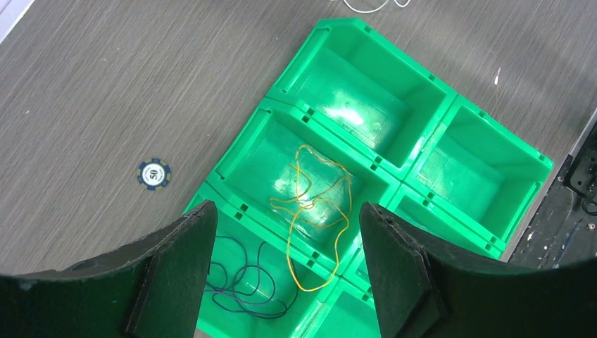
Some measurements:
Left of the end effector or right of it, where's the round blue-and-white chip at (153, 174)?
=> left
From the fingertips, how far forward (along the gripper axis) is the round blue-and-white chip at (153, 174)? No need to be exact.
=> 156 mm
